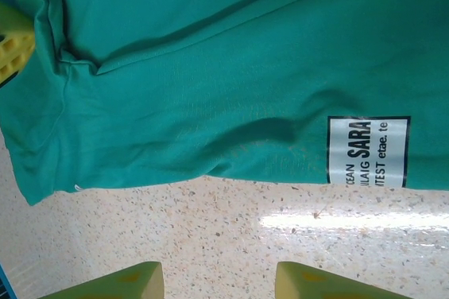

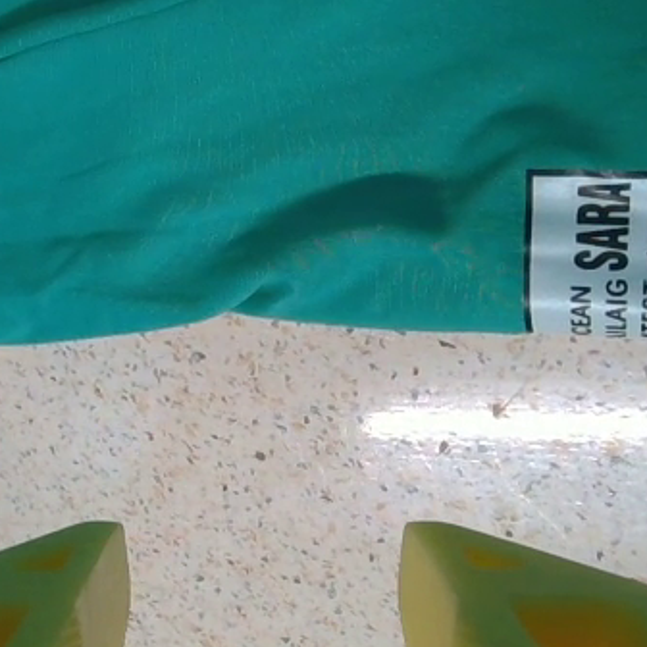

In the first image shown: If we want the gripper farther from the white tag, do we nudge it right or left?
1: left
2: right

1

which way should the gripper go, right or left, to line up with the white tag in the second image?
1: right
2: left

1

